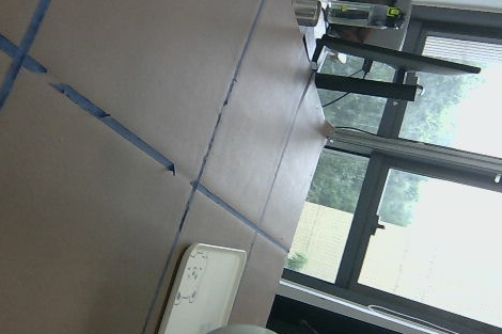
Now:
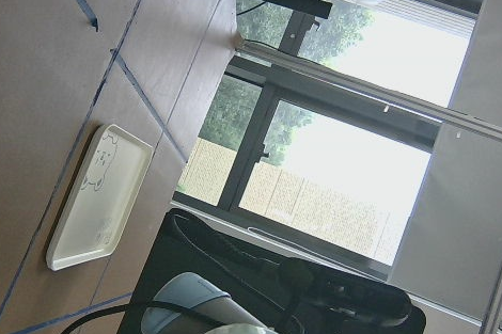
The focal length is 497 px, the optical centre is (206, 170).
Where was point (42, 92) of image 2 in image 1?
[129, 237]
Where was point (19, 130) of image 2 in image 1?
[112, 272]
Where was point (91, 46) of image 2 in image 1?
[171, 187]
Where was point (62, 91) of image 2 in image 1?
[148, 230]
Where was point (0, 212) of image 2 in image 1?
out of view
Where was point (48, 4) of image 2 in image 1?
[128, 170]
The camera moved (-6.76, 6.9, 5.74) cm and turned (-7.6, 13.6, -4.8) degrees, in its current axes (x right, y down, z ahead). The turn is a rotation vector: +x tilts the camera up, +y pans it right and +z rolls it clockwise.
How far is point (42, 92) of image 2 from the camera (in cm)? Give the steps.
Same point in image 1: (129, 237)
Lens distortion: small
Corrected for the turn = (129, 237) rotated by (7.6, -13.6, 4.8) degrees = (-1, 161)
Shift in y = 161 - 92 = 69 px
Pixels from centre = 161 - 170 = -9 px
Depth = (focal length × move down - pixels from centre × move ahead) / shift = (497 × 6.9 - (-9) × 5.74) / 69 = (3429.3 - (-51.66)) / 69 = 3480.96 / 69 = 50.4 cm
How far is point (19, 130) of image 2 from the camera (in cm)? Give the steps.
Same point in image 1: (112, 272)
Lens distortion: small
Corrected for the turn = (112, 272) rotated by (7.6, -13.6, 4.8) degrees = (-22, 196)
Shift in y = 196 - 130 = 66 px
Pixels from centre = 196 - 170 = 26 px
Depth = (focal length × move down - pixels from centre × move ahead) / shift = (497 × 6.9 - 26 × 5.74) / 66 = (3429.3 - 149.24) / 66 = 3280.06 / 66 = 49.7 cm
